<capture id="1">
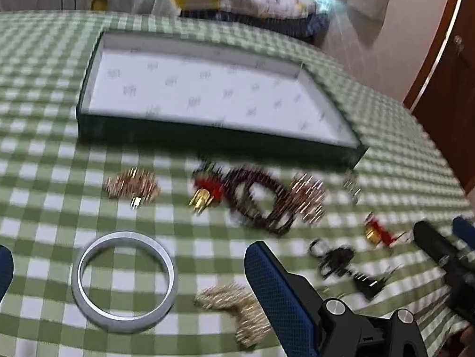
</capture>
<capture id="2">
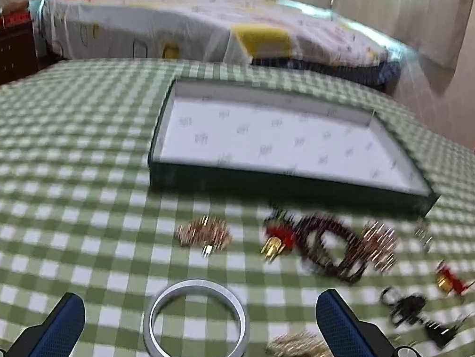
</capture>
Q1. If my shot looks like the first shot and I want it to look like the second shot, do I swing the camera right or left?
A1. left

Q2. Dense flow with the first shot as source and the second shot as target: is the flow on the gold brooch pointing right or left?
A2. right

